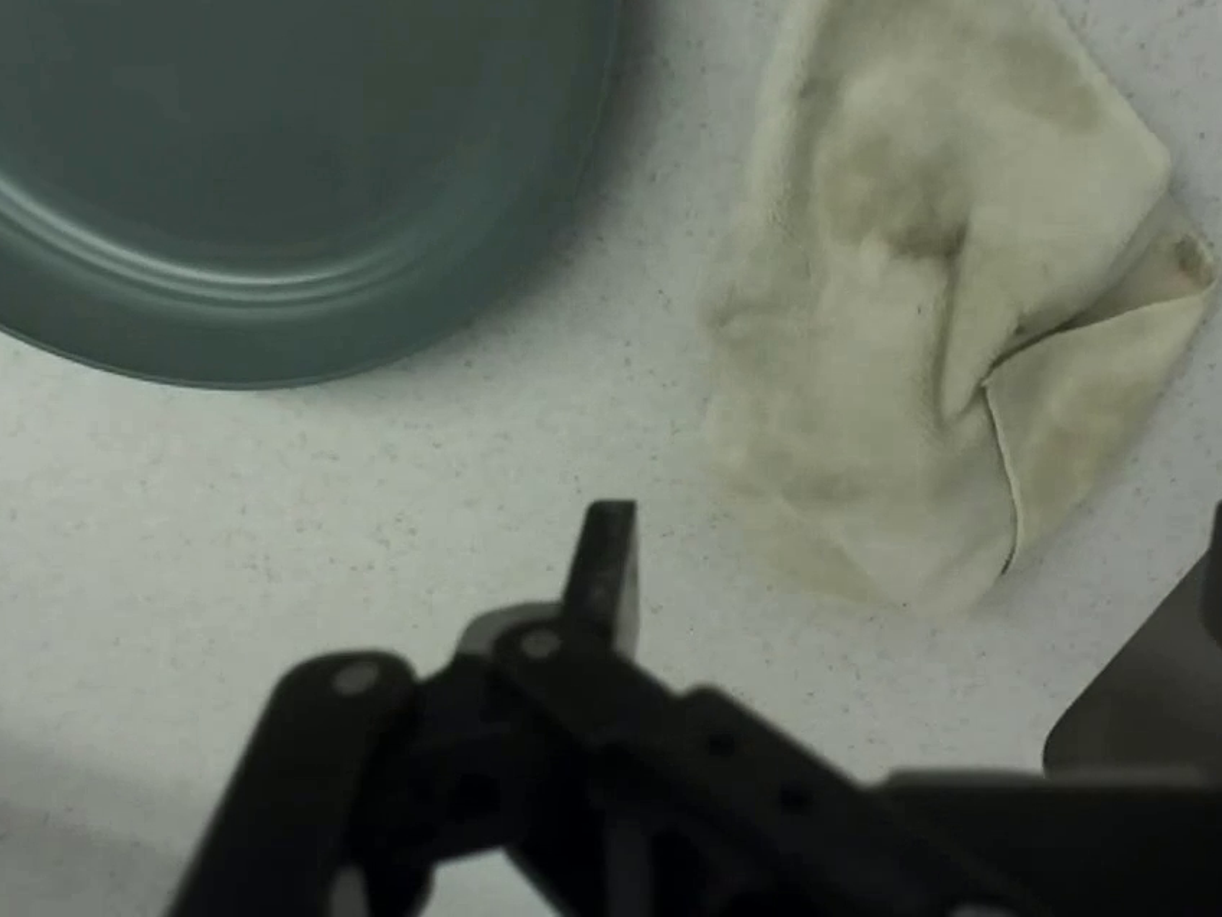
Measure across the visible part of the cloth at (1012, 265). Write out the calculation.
Actual size ≈ 14.5 cm
Edge pixels: (742, 197), (1207, 314)
Apparent size = √((1207 − 742)² + (314 − 197)²) = 479 px
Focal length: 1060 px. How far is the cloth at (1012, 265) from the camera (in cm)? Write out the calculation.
Distance = focal length × actual size ÷ apparent size = 1060 × 14.5 ÷ 479 = 32.1 cm
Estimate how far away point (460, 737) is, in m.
0.111
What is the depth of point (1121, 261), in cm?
30.2
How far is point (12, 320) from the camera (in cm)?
32.8
